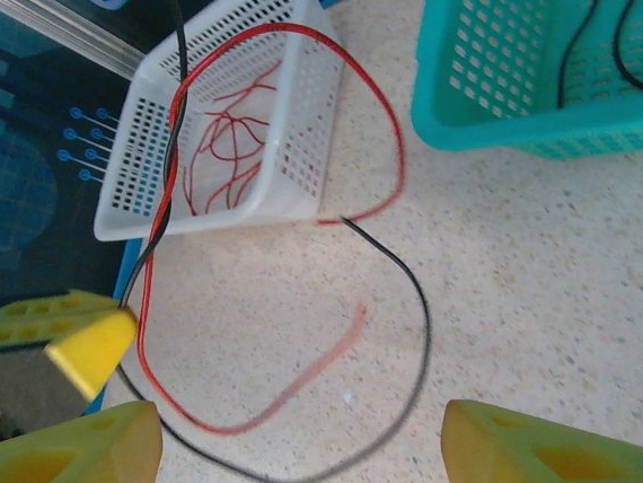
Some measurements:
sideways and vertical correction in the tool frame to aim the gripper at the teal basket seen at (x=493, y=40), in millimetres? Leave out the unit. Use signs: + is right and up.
(126, 74)
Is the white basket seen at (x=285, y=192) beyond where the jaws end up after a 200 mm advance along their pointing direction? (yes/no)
Yes
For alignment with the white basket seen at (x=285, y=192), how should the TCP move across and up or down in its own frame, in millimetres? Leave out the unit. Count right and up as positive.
(-9, -43)
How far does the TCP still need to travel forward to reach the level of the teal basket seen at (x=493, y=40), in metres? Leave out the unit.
0.247
